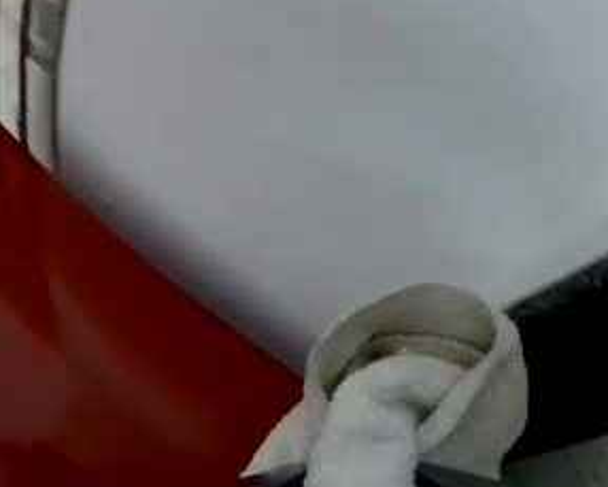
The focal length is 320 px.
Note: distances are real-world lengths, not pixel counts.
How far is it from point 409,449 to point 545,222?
0.097 m

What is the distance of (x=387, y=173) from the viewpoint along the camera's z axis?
123mm

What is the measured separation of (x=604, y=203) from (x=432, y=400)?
9.9cm

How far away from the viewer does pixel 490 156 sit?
0.106 meters

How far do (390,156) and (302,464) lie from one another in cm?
11.2

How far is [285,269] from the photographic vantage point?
161 mm

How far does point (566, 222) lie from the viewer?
0.322 ft

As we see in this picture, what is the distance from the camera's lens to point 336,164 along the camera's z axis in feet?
0.429

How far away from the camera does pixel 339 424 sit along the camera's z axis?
8.3 centimetres

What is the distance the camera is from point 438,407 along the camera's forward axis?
81mm

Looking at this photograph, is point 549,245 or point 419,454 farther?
point 549,245

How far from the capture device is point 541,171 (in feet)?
0.325

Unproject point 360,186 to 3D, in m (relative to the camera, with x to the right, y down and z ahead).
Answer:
(0.022, -0.023, 0.129)

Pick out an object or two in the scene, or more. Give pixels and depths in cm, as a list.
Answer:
- cloth (404,371): 8.9 cm

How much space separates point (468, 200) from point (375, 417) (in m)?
0.085

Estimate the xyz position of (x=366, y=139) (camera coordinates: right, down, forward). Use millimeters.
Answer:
(23, -41, 124)
